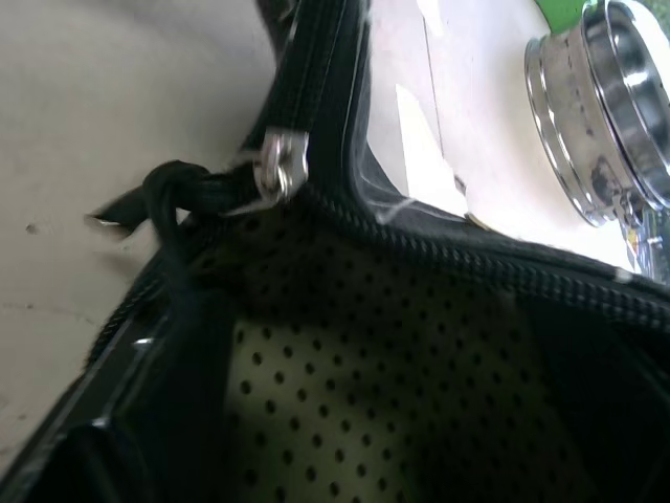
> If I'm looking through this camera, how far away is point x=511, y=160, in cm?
31.5 centimeters
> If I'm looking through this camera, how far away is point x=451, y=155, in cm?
25.3 centimeters
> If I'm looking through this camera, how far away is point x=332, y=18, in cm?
7.2 centimeters
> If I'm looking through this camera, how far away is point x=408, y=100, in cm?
23.6 centimeters
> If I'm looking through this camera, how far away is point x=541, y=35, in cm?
44.8 centimeters
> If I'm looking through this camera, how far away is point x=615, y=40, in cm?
31.7 centimeters
